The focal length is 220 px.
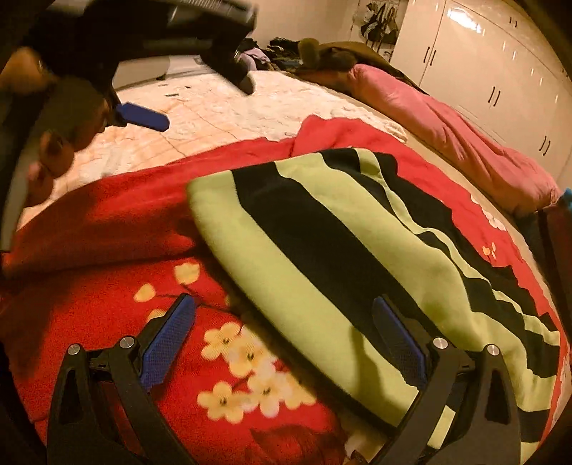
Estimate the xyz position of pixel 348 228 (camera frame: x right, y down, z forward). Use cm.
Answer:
(4.0, -0.4, 13.2)

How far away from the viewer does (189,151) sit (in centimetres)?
22.6

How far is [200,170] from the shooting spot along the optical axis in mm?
186

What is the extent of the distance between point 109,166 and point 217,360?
236 millimetres

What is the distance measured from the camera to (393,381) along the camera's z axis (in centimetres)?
8.8

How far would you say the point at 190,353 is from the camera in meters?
0.094

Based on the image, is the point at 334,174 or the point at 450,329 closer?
the point at 450,329

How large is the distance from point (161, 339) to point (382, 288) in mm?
117

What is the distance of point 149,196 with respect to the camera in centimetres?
14.9

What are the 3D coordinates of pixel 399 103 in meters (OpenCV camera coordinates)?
(0.396, -0.450, 0.574)

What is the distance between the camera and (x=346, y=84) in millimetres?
733

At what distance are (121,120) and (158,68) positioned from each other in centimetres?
127.5

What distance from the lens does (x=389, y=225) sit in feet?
0.428

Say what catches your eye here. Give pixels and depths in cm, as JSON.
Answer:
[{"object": "folded green-and-black striped garment", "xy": [343, 250], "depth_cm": 12.8}, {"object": "red flowered blanket", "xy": [118, 214], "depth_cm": 12.8}]

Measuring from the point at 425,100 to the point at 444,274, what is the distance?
0.772 metres

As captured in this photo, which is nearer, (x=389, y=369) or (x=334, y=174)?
(x=389, y=369)

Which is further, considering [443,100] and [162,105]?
[443,100]

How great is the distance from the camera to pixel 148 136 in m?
0.239
